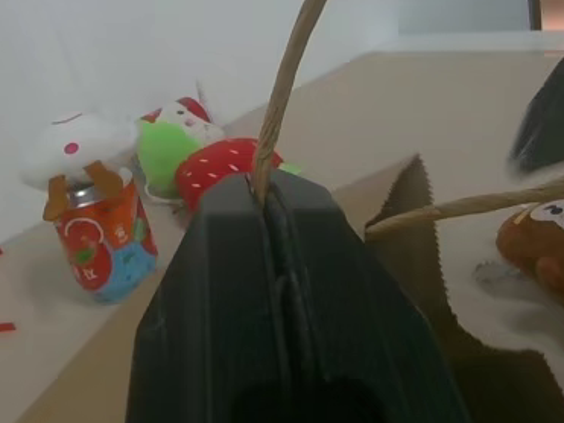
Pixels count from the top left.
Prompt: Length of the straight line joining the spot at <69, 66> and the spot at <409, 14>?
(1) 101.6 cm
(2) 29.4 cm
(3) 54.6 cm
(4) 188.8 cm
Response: (3) 54.6 cm

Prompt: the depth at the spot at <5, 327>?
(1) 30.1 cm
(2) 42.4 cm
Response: (2) 42.4 cm

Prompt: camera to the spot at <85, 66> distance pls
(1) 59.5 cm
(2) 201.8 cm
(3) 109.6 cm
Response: (1) 59.5 cm

